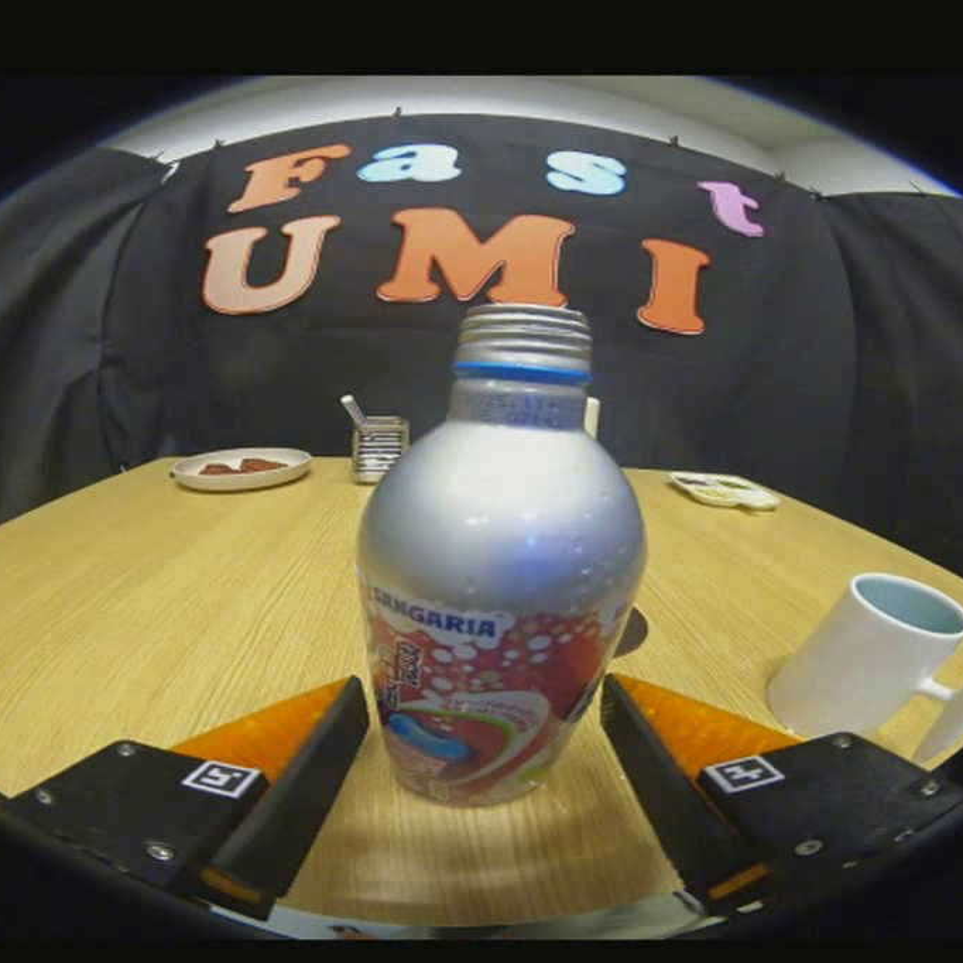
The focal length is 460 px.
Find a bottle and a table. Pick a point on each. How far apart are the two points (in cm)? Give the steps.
Bottle: pixel (499, 565), depth ≈ 9.2 cm
Table: pixel (119, 607), depth ≈ 26.7 cm
Difference in the image plane ≈ 27.2 cm
Depth difference = 26.7 − 9.2 = 17.5 cm
Distance = √(difference in the image plane² + depth difference²) = √(27.2² + 17.5²) = 32.3 cm
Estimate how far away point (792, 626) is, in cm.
30.0
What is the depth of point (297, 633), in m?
0.273
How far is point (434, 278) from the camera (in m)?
0.759
